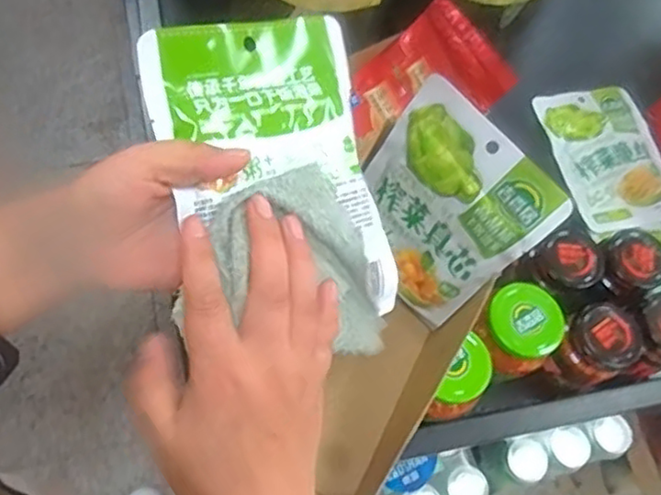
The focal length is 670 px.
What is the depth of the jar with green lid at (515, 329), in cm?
60.5
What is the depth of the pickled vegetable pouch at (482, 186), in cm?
50.4
